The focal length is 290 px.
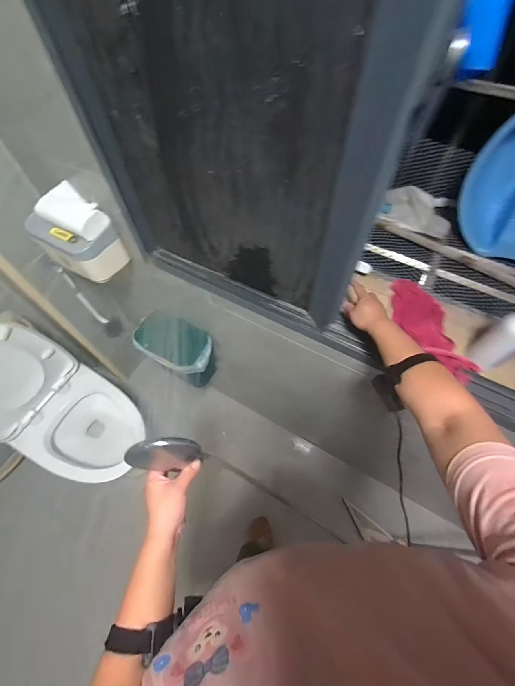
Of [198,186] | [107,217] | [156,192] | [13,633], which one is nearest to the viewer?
[198,186]

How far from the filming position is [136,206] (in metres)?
0.691

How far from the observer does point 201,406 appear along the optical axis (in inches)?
61.96

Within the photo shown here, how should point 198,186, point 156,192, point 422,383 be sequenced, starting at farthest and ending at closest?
point 156,192
point 198,186
point 422,383

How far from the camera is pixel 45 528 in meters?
1.299

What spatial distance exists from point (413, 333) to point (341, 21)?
0.612 m

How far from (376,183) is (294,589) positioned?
0.483m

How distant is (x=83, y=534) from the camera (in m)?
1.341

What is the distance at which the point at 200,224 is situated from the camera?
61.4 centimetres

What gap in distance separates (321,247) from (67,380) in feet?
4.002

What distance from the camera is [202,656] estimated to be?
239 mm

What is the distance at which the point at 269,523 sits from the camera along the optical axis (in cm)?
138.3

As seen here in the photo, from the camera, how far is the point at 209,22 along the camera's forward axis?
1.088 feet

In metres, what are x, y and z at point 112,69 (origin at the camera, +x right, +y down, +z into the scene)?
(-0.224, -0.423, 0.447)

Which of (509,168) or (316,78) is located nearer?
(316,78)

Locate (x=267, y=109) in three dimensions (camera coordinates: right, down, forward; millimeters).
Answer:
(14, -305, 377)

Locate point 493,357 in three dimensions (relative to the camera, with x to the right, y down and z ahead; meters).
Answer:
(0.552, 0.033, 0.674)

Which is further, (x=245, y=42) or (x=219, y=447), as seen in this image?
(x=219, y=447)

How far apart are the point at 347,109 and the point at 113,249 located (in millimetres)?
671

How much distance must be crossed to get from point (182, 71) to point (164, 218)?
31.5cm

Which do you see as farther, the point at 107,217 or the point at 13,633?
the point at 13,633

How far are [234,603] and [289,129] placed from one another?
552mm

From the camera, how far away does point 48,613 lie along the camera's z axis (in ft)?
3.917
